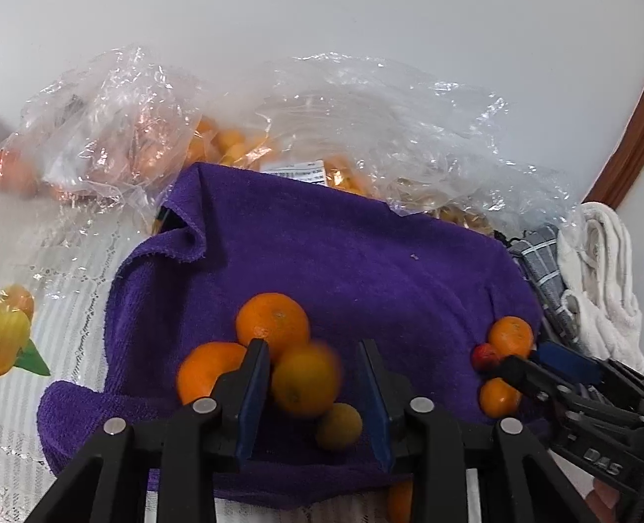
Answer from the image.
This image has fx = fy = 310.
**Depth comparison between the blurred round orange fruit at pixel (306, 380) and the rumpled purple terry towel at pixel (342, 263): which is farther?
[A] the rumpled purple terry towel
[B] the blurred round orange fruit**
[A] the rumpled purple terry towel

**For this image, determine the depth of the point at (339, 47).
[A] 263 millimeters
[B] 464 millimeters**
[A] 263 millimeters

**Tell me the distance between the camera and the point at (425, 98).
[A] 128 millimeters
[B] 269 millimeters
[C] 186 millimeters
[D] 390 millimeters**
[B] 269 millimeters

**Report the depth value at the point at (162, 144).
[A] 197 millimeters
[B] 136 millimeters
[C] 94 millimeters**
[A] 197 millimeters

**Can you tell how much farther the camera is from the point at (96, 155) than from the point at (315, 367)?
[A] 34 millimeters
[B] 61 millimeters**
[A] 34 millimeters

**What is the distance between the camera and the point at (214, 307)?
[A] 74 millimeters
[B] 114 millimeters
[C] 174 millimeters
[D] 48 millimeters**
[C] 174 millimeters

